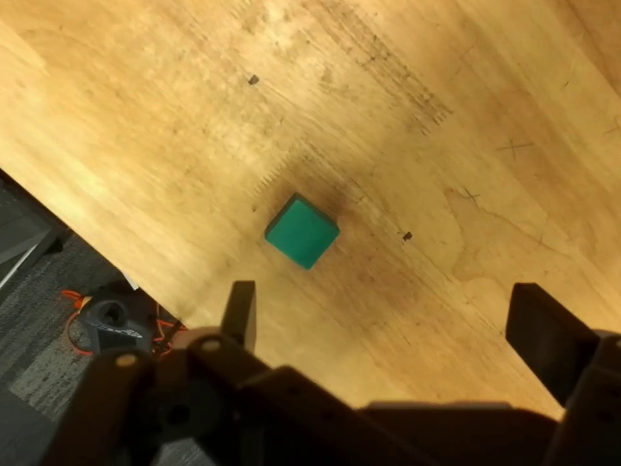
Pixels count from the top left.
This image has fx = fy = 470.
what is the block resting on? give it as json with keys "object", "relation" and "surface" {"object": "block", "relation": "on", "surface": "wooden table"}
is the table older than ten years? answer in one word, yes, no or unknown unknown
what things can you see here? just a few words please green block, wooden table, black gripper, orange cables
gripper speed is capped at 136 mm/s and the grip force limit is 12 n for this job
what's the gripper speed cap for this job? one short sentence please the gripper speed is capped at 136 mm/s.
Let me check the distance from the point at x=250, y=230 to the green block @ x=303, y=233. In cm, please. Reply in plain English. Taking depth into account, the point at x=250, y=230 and the green block @ x=303, y=233 are 4.2 centimeters apart.
